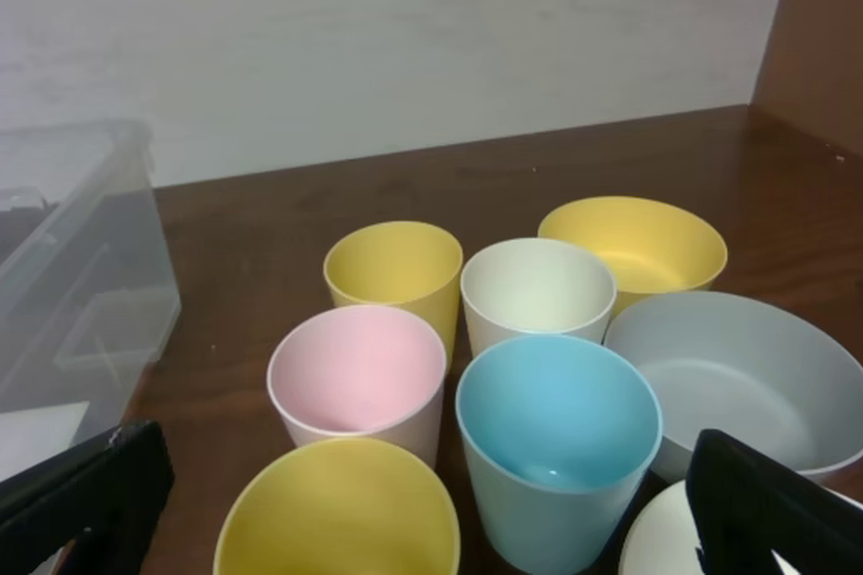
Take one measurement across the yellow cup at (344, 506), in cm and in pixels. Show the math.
Physical size ≈ 7.2 cm
Edge pixels: (233, 506), (451, 506)
Size in pixels = 451 - 233 = 218 px
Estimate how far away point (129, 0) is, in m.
0.486
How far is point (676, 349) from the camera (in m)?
0.325
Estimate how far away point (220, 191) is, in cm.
57.0
